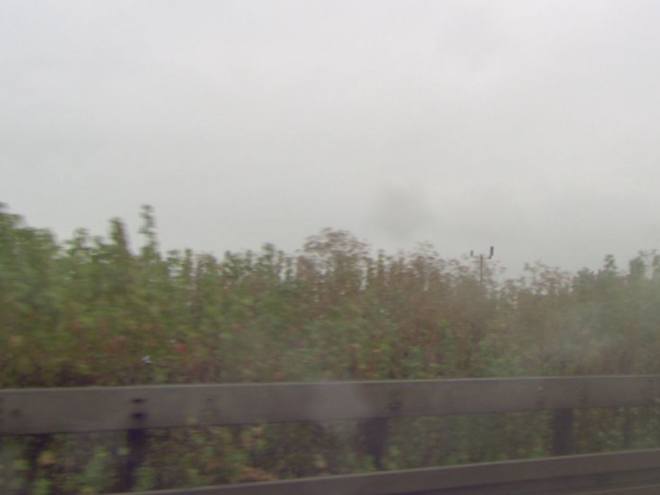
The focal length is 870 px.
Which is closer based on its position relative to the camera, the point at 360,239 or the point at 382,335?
the point at 382,335

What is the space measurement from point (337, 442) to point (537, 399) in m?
1.31

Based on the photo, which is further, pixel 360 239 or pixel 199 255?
pixel 360 239

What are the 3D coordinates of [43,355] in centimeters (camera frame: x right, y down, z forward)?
(-129, 47, 389)

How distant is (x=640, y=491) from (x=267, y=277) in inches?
97.5

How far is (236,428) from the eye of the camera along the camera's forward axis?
13.2 feet

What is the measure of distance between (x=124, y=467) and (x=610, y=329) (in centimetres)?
330

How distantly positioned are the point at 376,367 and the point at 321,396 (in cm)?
54

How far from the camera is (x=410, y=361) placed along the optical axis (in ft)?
15.3

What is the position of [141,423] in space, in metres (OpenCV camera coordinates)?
(-0.83, 0.74, 3.77)

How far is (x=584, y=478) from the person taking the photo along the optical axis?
189 inches

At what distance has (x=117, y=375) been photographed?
3908 millimetres

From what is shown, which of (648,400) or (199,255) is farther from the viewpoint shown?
(648,400)

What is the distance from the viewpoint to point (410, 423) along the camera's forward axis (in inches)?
185

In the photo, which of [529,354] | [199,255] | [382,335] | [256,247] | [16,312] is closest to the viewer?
[16,312]

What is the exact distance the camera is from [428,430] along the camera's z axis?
4.63 m

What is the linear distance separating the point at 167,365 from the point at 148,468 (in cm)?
62

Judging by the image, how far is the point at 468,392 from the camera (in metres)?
4.71

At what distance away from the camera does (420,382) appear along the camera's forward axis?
453 cm

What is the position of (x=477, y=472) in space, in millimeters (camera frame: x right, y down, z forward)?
(794, 1162, 4600)

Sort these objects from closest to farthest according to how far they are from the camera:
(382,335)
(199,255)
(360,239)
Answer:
(199,255) → (382,335) → (360,239)

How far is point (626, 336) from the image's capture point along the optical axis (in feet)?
18.4

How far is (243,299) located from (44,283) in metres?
1.00
